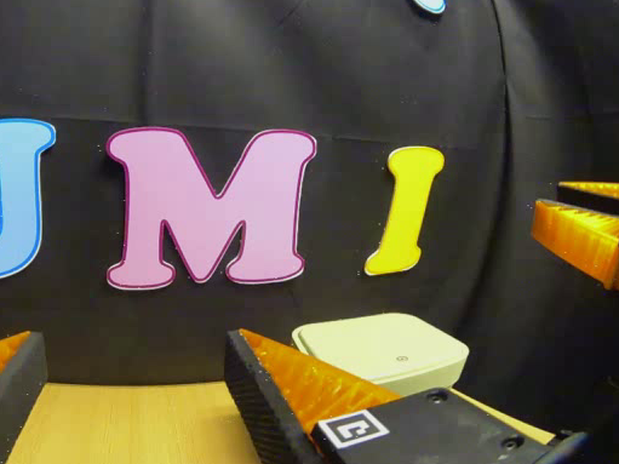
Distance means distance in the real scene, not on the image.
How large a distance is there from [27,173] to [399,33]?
0.777m

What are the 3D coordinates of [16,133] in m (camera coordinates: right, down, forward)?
(-0.417, -0.156, 0.424)

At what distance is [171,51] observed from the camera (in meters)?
0.515

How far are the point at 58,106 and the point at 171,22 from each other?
0.243 meters

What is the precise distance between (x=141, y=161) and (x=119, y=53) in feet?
0.651

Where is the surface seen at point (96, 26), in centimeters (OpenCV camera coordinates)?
(-30.2, -36.1, 44.6)

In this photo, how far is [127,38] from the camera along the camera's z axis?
476 mm

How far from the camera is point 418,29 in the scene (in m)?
0.748

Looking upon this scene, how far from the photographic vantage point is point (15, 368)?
0.307 feet

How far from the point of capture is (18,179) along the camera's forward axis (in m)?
0.443

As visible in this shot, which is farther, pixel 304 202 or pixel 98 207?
pixel 304 202

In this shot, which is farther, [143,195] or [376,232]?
[376,232]

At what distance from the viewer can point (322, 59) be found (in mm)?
650

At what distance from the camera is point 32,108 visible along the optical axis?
16.87 inches

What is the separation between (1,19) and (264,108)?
47.1cm

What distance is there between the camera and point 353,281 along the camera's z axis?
30.54 inches

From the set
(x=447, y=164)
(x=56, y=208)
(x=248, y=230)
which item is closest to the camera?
(x=56, y=208)

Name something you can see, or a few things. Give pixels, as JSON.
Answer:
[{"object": "bin", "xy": [382, 350]}]
